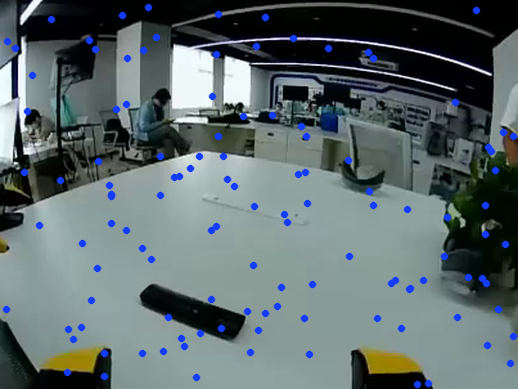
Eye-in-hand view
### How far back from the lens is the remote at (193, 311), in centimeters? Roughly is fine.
Somewhere near 32 centimeters.

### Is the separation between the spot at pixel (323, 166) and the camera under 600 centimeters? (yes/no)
yes

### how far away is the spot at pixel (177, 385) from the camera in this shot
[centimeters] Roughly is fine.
Looks like 22 centimeters.

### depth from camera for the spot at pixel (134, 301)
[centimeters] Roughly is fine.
The camera is 34 centimeters from the spot at pixel (134, 301).

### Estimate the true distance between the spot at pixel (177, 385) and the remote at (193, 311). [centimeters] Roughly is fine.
About 11 centimeters apart.

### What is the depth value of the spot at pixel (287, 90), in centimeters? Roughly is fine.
It's roughly 495 centimeters from the lens.

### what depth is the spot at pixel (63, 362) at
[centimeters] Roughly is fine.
7 centimeters or so.

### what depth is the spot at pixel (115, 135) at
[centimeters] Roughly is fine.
321 centimeters or so.

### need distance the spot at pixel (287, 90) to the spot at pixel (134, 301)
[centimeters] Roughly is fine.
About 514 centimeters, straight-line.

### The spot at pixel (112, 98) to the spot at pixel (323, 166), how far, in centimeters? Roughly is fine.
It's about 402 centimeters.

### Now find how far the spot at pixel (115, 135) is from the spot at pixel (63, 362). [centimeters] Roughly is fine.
About 374 centimeters.

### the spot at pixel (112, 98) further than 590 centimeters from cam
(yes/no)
no

